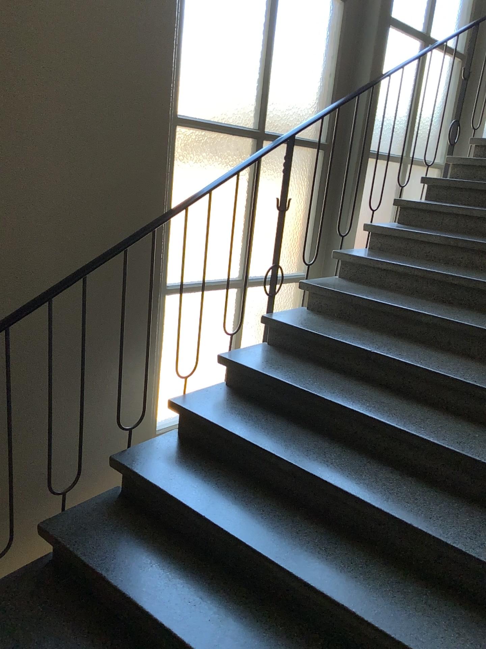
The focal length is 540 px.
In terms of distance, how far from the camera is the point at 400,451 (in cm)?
208

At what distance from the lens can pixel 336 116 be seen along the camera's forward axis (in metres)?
2.99

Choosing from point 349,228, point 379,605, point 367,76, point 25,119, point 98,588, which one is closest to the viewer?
point 379,605

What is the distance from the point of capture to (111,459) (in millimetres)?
2287

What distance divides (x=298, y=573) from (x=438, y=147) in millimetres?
3373

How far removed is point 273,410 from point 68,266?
43.4 inches

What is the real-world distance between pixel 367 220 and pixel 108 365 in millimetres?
1888

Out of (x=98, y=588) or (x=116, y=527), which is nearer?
(x=98, y=588)

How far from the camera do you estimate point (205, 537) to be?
194cm

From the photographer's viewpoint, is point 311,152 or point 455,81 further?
point 455,81

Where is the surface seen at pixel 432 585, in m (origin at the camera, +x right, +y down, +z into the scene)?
(0.59, 0.84, 1.68)

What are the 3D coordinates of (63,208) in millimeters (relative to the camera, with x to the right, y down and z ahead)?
(-720, -440, 2166)

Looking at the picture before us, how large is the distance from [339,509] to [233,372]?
34.5 inches

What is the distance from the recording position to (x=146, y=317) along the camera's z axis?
2.56 metres

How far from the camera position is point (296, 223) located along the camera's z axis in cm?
351

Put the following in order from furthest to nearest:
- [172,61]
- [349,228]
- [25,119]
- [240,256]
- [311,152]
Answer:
[349,228]
[311,152]
[240,256]
[172,61]
[25,119]

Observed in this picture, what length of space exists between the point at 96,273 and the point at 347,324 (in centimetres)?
129

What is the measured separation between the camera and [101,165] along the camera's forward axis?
2.24 metres

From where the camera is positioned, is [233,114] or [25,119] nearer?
[25,119]

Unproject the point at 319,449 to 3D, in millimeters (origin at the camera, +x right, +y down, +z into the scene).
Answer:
(307, 525, 2152)

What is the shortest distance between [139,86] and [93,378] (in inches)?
50.9

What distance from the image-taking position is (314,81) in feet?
11.1

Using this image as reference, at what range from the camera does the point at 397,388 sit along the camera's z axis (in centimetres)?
239
